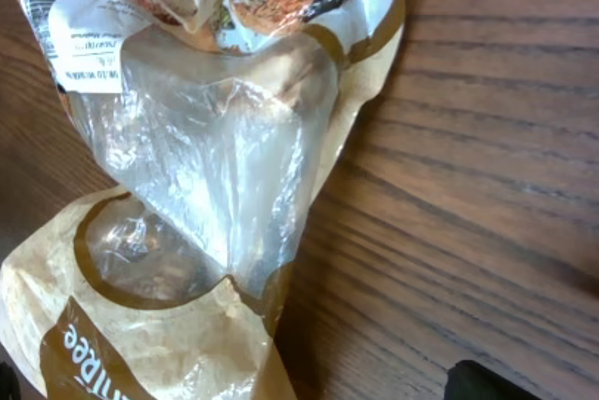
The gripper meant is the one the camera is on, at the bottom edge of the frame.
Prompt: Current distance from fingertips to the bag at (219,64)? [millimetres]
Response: 80 mm.

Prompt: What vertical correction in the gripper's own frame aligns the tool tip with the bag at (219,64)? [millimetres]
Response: Up 53 mm.

